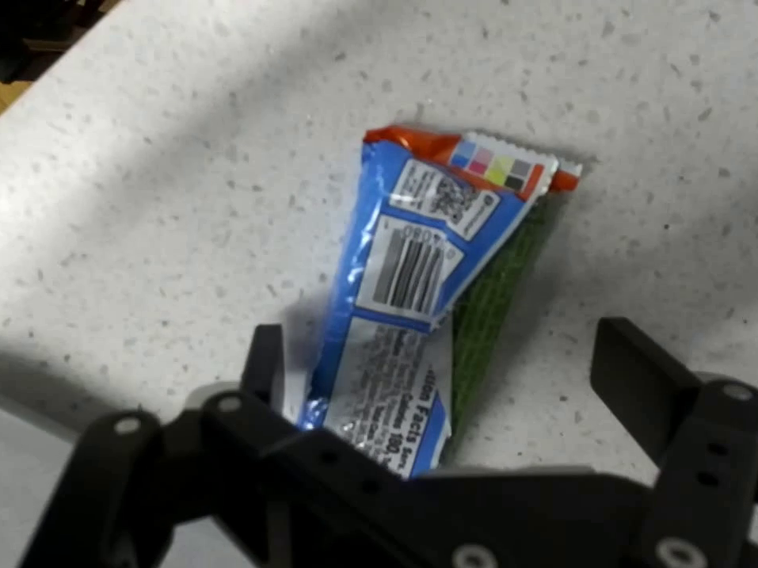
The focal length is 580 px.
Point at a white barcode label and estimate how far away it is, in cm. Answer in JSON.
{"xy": [414, 258], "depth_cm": 13.7}
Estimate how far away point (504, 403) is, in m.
0.167
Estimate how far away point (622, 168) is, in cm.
14.6
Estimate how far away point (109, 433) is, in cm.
10.4
